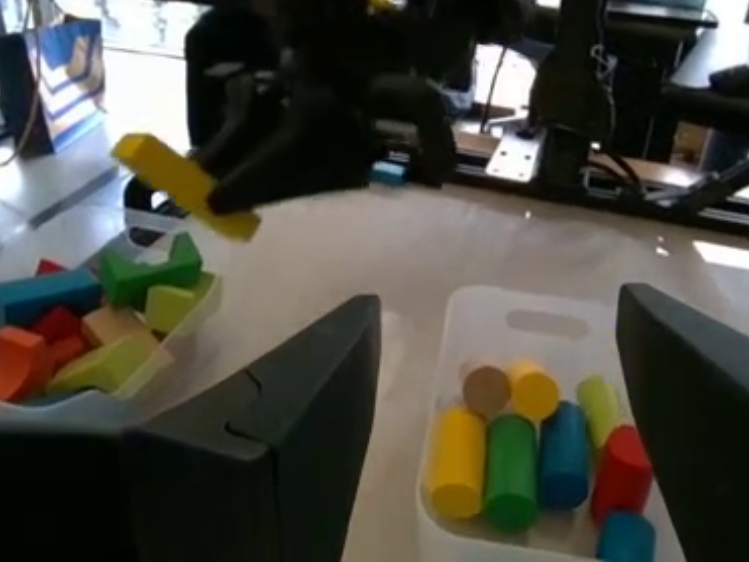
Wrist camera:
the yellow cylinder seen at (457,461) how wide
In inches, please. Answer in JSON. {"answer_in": 1.2}
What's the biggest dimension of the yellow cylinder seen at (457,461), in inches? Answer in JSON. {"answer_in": 2.5}
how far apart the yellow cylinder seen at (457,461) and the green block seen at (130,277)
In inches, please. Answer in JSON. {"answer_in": 9.4}
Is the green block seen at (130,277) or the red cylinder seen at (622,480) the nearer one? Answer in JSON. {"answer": "red cylinder"}
